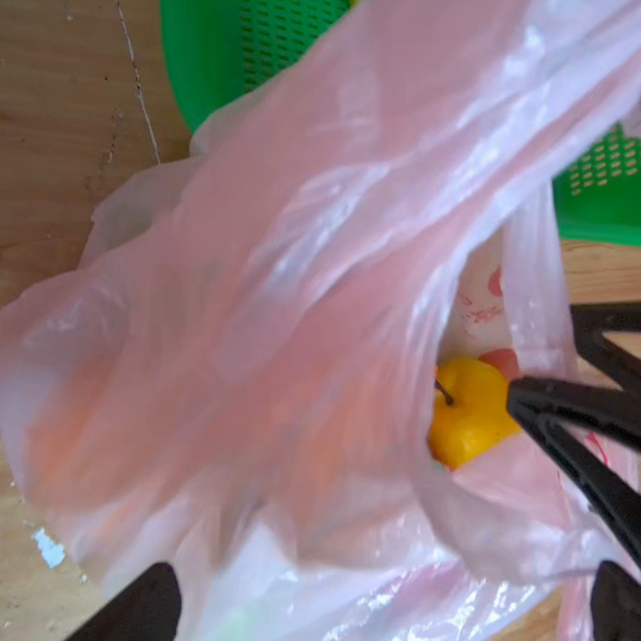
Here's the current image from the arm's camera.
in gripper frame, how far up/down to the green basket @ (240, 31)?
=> 0.138 metres up
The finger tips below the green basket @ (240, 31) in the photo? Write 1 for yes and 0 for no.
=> 1
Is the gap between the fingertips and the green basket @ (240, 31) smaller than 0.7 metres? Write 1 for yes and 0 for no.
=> 1
